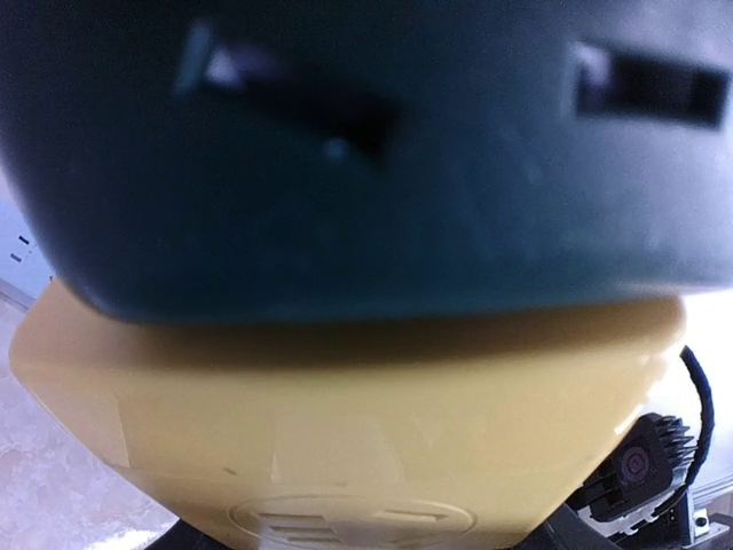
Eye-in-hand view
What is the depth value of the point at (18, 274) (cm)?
17.0 cm
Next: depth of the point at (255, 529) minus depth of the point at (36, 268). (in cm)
-12.4 cm
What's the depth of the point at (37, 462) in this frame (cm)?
16.8 cm
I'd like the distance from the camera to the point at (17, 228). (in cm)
17.3 cm
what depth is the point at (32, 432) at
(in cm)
17.2 cm
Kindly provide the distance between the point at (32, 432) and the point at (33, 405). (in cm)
1.7 cm
